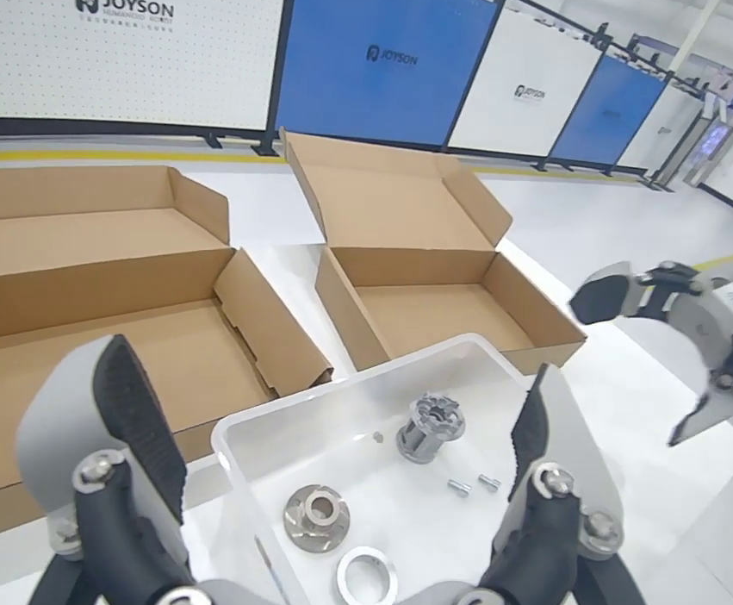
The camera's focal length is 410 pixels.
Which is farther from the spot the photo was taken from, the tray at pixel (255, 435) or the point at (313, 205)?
point at (313, 205)
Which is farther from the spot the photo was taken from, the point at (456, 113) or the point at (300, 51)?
point at (456, 113)
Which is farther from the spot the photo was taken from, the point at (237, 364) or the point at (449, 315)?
point at (449, 315)
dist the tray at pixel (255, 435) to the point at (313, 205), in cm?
36.5
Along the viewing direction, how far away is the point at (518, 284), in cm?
65.4
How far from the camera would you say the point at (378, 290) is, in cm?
62.5
